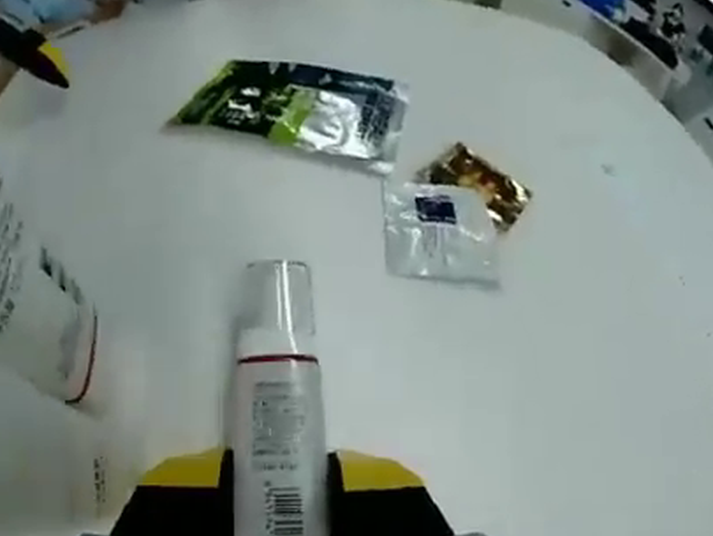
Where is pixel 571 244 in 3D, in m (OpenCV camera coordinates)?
(0.142, -0.017, 0.216)

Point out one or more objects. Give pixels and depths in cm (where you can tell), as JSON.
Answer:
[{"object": "clear cap", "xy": [280, 305]}, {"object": "pouch", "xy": [291, 108], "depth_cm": 24.5}, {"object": "gold packet", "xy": [474, 180], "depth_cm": 22.8}]

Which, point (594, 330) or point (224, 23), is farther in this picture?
point (224, 23)

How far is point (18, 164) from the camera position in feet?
0.634

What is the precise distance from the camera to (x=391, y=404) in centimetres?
14.3

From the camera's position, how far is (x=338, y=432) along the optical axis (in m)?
0.133

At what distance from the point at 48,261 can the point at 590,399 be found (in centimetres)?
23.4

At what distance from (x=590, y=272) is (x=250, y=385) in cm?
21.1

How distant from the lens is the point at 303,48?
1.055ft

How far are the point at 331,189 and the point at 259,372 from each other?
0.406ft

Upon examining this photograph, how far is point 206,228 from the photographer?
179 millimetres

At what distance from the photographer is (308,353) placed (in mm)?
120

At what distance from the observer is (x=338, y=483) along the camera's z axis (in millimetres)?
87

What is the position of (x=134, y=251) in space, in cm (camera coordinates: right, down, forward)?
(-11.1, -1.0, 16.5)

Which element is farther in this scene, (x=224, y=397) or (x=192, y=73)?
(x=192, y=73)

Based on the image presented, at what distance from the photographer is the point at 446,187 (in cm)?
21.8

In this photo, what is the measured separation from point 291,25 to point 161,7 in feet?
0.837

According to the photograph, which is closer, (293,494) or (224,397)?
(293,494)
